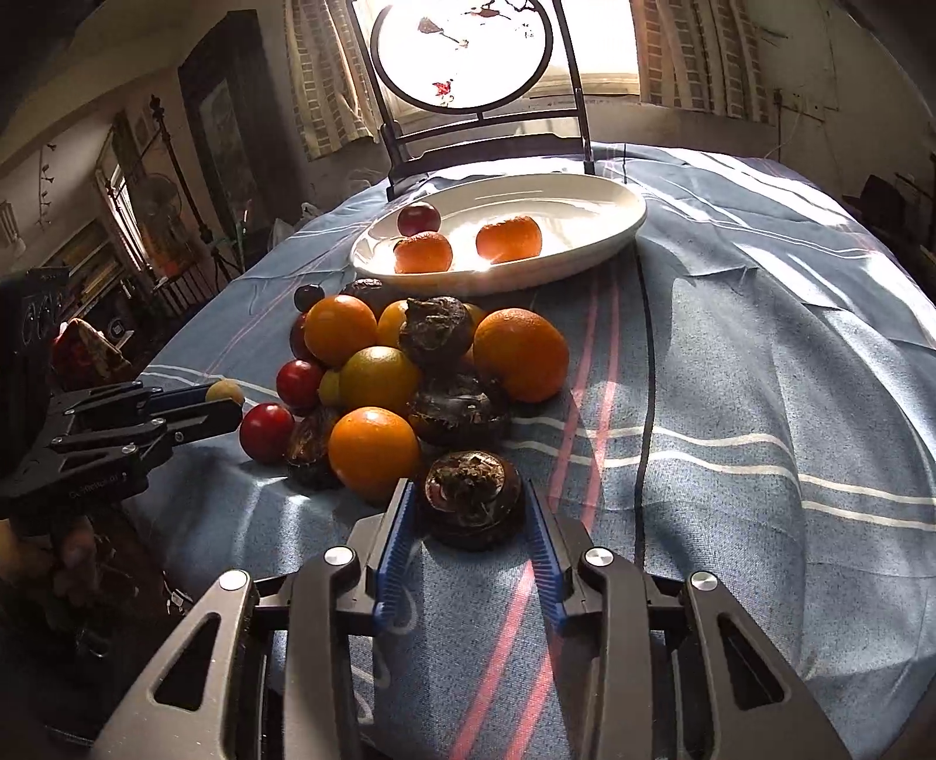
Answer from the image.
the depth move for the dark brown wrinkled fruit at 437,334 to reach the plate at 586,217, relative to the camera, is farther
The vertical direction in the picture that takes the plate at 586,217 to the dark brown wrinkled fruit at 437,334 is down.
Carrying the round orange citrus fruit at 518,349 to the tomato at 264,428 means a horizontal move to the left in the frame.
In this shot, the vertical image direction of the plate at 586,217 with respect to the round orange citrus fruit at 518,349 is up.
